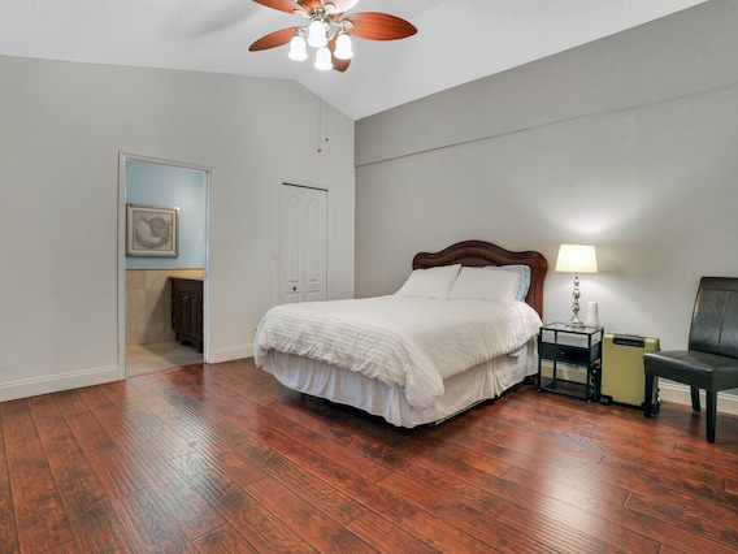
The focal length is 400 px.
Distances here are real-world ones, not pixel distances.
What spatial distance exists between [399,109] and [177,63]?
260cm

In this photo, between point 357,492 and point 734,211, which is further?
point 734,211

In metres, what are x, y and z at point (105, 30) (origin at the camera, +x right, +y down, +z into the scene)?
(-1.99, -1.86, 2.94)

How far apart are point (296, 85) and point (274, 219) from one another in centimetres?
170

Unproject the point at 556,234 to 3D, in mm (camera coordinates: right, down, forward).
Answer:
(1777, -402, 3914)

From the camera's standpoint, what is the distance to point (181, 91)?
3.96 m

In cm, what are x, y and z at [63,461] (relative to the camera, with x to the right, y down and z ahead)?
(-169, 101, 214)

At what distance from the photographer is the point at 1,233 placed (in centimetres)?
300

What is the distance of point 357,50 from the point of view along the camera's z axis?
4.15 meters

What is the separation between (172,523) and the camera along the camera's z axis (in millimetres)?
1653

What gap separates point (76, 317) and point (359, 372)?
8.58ft

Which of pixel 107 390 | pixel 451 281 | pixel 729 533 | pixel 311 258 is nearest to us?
pixel 729 533

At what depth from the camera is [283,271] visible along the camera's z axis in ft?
16.1

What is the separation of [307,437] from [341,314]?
2.82 ft

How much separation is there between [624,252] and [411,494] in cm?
283

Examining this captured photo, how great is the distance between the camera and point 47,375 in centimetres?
323

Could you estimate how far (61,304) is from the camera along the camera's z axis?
10.8 ft

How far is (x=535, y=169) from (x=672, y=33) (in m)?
1.36

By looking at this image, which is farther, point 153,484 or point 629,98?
point 629,98

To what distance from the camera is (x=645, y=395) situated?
303cm

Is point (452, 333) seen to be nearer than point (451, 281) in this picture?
Yes

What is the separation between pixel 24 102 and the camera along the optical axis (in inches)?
121

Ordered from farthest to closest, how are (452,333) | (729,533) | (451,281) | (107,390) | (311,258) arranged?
(311,258) → (451,281) → (107,390) → (452,333) → (729,533)
